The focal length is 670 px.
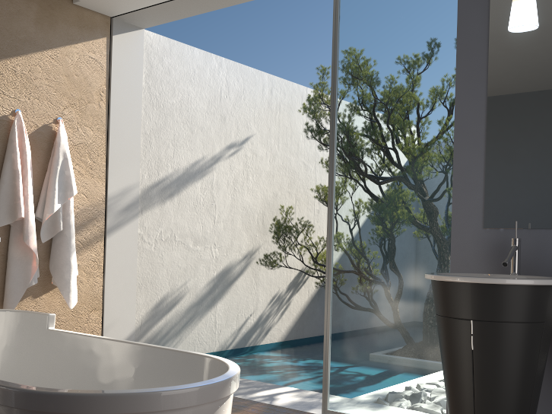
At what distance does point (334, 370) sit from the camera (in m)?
4.26

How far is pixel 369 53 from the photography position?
4261 mm

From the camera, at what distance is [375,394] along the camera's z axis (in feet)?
13.3

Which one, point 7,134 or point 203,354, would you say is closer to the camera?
point 203,354

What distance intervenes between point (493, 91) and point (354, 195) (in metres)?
1.07

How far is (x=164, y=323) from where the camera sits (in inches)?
247

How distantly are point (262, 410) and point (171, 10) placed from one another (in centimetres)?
330

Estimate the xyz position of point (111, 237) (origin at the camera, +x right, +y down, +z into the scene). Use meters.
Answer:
(-1.42, 0.27, 5.80)

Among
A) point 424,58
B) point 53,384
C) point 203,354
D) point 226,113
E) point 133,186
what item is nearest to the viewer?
point 203,354

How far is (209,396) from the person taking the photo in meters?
2.12

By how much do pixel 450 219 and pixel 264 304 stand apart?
153 inches

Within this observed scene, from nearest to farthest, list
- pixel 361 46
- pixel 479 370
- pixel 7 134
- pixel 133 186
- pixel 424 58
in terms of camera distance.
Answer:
pixel 479 370
pixel 424 58
pixel 361 46
pixel 7 134
pixel 133 186

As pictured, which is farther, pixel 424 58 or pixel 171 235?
pixel 171 235

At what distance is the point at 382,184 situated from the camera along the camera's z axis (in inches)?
163

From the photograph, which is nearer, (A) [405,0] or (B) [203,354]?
(B) [203,354]

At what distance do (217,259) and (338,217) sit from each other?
2756mm

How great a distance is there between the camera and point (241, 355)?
6.93 meters

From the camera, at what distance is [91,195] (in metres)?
5.66

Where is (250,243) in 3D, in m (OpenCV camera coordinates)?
(-0.27, 0.40, 7.26)

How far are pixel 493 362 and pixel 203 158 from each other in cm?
433

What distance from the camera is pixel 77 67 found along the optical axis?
220 inches

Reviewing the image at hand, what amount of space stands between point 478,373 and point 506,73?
1.61 meters

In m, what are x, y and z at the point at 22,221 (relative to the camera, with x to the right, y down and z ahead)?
(-1.90, 0.11, 5.08)
